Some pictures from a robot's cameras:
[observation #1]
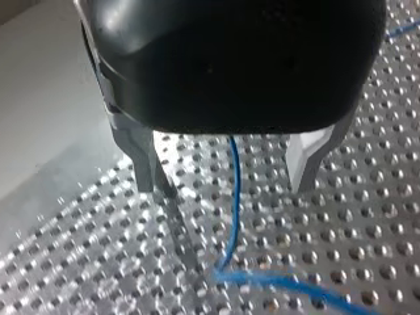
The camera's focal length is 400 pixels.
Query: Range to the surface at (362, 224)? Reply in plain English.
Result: About 26.5 cm.
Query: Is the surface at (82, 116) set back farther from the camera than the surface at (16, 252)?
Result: yes
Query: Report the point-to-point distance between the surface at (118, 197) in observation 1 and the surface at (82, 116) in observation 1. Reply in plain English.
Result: Straight line: 129.2 cm.
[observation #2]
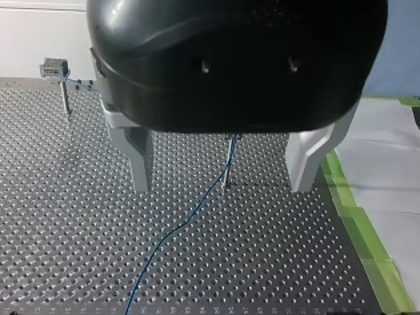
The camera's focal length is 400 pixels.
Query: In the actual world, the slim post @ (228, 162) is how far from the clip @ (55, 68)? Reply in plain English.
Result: That's roughly 40.3 cm.
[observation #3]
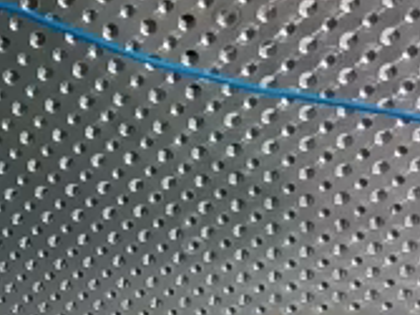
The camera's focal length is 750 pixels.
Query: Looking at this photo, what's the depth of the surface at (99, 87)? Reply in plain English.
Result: That's 42.4 cm.
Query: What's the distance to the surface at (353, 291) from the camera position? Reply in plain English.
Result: Around 50.7 cm.
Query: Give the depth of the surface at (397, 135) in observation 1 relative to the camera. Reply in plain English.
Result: Depth: 30.9 cm.
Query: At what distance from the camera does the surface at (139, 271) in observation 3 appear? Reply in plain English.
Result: Looks like 50.3 cm.
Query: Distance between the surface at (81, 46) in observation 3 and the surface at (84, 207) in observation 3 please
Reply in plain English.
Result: I get 11.0 cm.
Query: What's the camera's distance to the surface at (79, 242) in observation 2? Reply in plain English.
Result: The depth is 62.0 cm.
